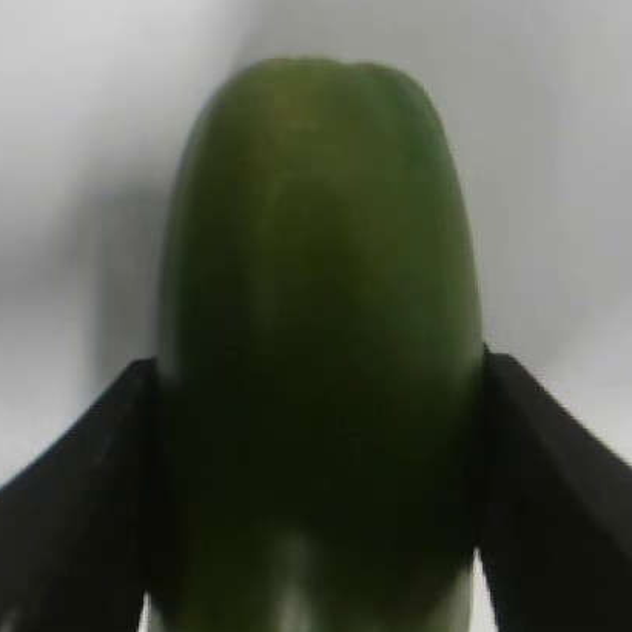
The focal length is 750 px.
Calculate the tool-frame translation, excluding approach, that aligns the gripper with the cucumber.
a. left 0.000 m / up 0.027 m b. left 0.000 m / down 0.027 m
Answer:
a.
